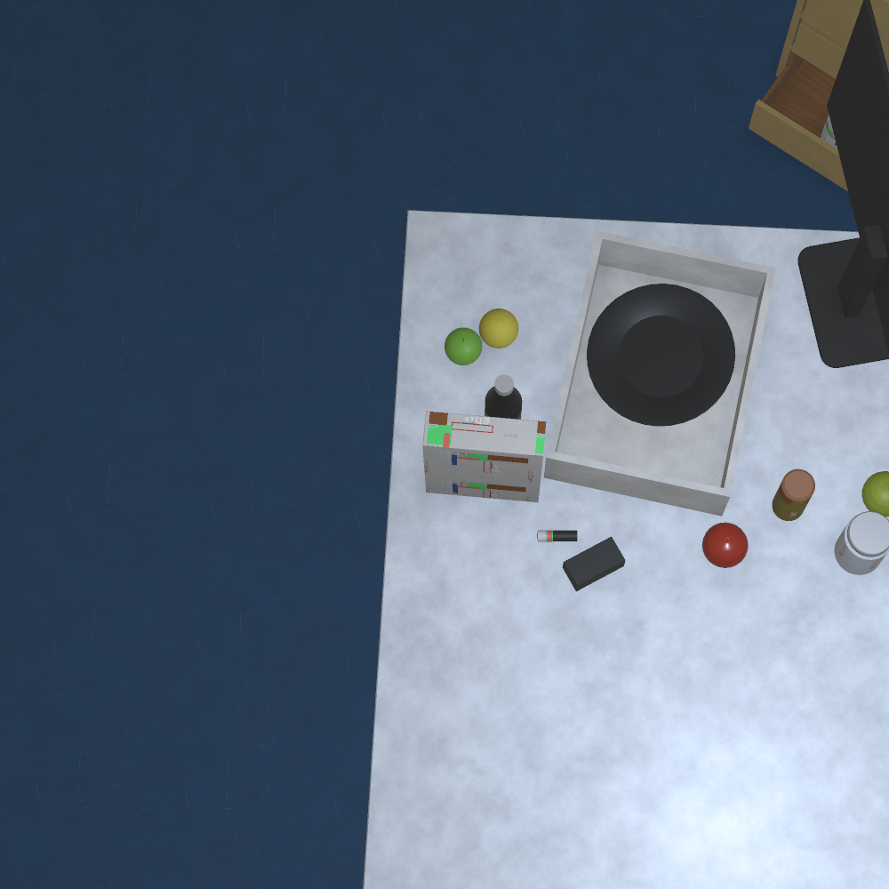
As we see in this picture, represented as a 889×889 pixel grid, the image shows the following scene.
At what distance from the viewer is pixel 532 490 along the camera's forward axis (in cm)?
365.2

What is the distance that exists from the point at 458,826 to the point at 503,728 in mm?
172

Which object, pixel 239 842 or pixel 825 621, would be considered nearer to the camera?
pixel 825 621

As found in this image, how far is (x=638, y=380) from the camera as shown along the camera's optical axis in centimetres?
369.2

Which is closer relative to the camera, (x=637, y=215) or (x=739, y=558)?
(x=739, y=558)

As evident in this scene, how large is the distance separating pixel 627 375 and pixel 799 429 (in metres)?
0.310

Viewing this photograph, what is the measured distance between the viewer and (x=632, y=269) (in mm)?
3825

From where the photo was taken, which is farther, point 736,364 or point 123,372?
point 123,372

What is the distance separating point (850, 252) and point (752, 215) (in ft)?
2.942

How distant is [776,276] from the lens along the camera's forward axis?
3830mm

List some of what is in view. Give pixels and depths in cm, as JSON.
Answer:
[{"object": "battery", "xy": [557, 535], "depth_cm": 368.7}, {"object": "box", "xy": [483, 456], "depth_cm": 349.3}]

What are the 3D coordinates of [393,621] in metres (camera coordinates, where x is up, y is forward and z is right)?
(-0.288, 3.668, -0.083)

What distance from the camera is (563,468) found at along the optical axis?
11.989ft

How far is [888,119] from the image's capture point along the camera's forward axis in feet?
11.143

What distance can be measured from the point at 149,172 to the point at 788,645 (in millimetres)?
1852

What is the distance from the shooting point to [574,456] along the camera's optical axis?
361.9 cm

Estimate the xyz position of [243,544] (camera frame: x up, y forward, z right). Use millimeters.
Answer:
(-200, 4525, -404)

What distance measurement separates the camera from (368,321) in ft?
15.279
